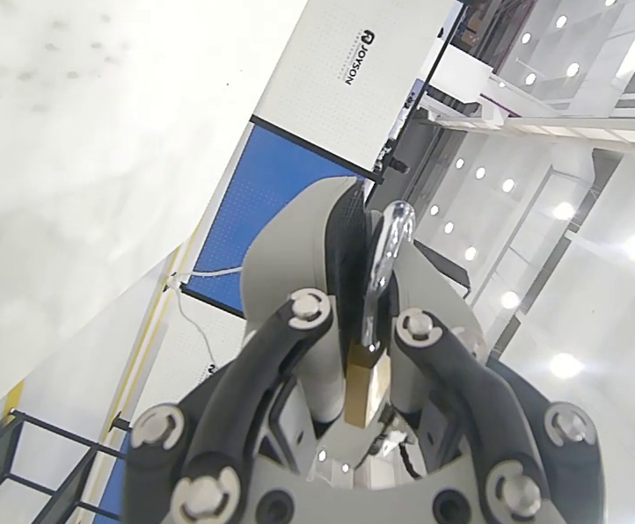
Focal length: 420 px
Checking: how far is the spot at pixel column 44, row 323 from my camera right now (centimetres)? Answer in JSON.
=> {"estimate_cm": 34.3}
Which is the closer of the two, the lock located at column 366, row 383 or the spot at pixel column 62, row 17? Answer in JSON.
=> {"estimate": "lock located at column 366, row 383"}
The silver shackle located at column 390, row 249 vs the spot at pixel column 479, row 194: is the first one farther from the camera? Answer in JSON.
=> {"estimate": false}
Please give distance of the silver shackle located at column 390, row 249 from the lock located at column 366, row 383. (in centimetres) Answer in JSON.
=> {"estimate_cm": 3.9}
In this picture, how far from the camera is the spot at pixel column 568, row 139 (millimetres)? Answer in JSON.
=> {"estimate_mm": 5572}
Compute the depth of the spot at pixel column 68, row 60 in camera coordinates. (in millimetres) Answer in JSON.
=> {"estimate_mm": 193}
